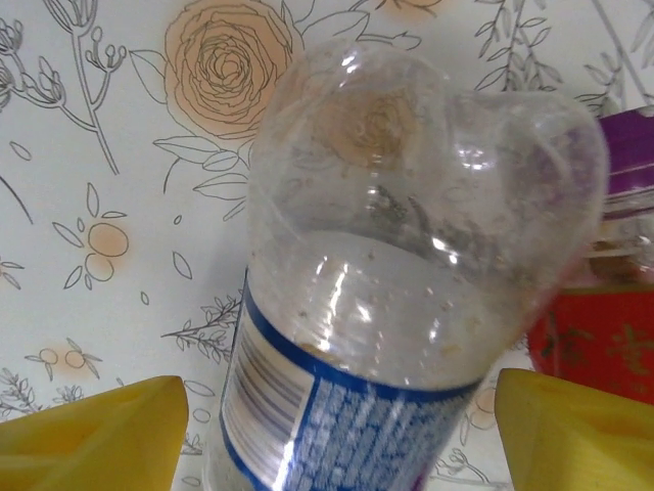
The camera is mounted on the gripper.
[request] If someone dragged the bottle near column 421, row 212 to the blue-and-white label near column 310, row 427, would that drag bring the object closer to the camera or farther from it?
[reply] closer
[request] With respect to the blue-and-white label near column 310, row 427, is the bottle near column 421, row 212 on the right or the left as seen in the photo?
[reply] right
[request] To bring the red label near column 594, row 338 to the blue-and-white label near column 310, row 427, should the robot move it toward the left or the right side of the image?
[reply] left
